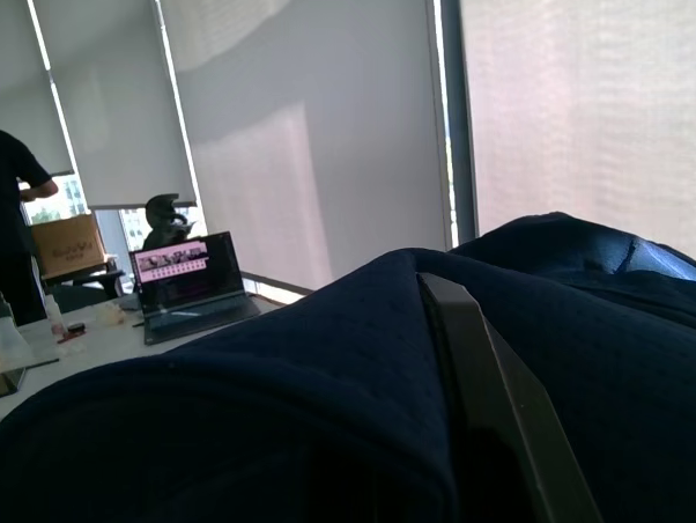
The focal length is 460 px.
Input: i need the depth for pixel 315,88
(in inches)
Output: Around 47.6in.
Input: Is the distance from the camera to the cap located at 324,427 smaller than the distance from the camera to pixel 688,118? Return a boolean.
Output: True
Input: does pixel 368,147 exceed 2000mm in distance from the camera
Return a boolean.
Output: False
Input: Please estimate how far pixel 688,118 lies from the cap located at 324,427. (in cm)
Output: Around 78.5cm.
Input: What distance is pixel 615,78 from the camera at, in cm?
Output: Around 69.7cm.
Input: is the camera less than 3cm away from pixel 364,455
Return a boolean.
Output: False
